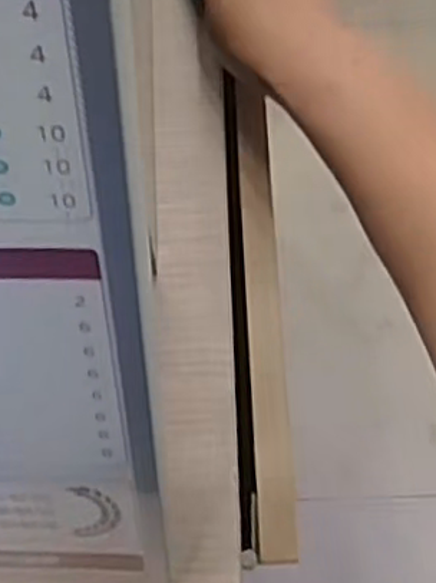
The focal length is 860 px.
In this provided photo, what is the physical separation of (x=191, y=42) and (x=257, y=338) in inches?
6.65

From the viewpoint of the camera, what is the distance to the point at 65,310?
24.2cm

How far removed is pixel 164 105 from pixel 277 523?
0.713 feet

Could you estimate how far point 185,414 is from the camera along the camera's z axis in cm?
41.4

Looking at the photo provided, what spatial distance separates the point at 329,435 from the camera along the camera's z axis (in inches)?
45.75

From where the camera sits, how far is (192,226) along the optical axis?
44.4cm

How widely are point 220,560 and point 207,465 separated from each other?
3.9 cm

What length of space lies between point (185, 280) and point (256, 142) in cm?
9.2

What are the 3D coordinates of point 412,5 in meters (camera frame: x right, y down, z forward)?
(0.347, -0.508, 1.493)

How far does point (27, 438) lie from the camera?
0.294 meters

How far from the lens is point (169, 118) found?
45.8cm

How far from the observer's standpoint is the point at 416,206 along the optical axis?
1.154 ft

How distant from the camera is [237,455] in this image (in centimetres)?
41.1

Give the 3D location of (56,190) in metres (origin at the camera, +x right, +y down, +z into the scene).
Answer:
(-0.039, -0.025, 0.206)

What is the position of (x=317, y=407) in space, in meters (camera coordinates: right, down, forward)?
(0.129, 0.147, 1.171)

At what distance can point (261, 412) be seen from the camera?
428 mm

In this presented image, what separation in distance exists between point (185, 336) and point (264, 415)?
54mm
